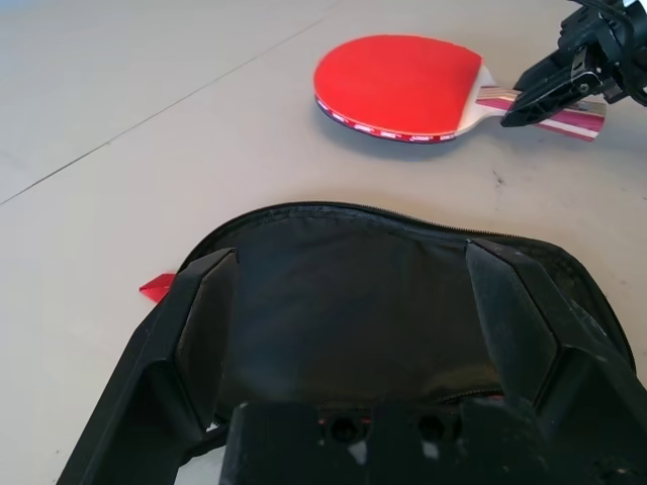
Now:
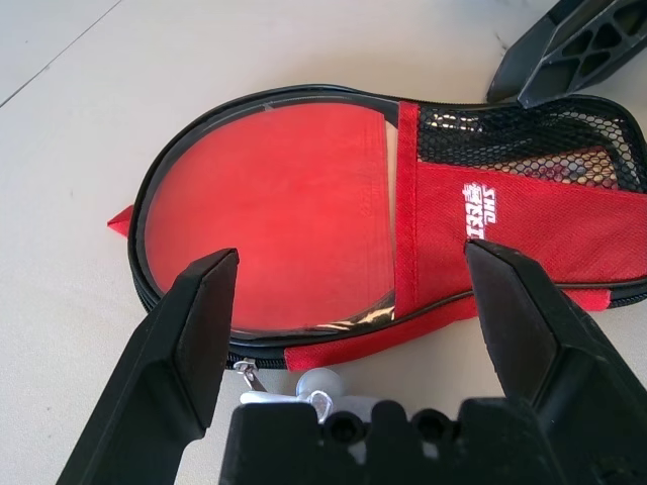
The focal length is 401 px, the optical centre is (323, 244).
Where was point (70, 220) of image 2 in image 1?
[102, 283]
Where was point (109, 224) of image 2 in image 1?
[141, 290]
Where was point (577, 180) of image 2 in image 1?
hidden
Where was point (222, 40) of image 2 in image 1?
[257, 148]
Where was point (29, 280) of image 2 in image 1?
[55, 334]
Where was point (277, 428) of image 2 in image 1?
on the gripper
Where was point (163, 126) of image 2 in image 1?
[198, 212]
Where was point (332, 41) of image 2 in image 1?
[350, 162]
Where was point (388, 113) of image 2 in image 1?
[396, 227]
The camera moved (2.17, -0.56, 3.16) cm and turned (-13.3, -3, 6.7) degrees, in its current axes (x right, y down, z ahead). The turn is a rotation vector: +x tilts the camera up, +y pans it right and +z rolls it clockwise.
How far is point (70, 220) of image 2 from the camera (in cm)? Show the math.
Match in image 1: (102, 283)
Lens distortion: small
With the camera's turn undone = (102, 283) rotated by (13.3, 3, -6.7) degrees = (130, 214)
Parallax in x = 130 - 70 = 60 px
Pixels from centre = 130 - 323 = -193 px
Depth = (focal length * move right - pixels from centre * move ahead) / parallax = (401 * 2.17 - (-193) * 3.16) / 60 = (870.17 - (-609.88)) / 60 = 1480.05 / 60 = 24.7 cm
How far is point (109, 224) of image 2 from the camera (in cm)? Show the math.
Match in image 1: (141, 290)
Lens distortion: small
With the camera's turn undone = (141, 290) rotated by (13.3, 3, -6.7) degrees = (168, 216)
Parallax in x = 168 - 109 = 59 px
Pixels from centre = 168 - 323 = -155 px
Depth = (focal length * move right - pixels from centre * move ahead) / parallax = (401 * 2.17 - (-155) * 3.16) / 59 = (870.17 - (-489.8)) / 59 = 1359.97 / 59 = 23.1 cm
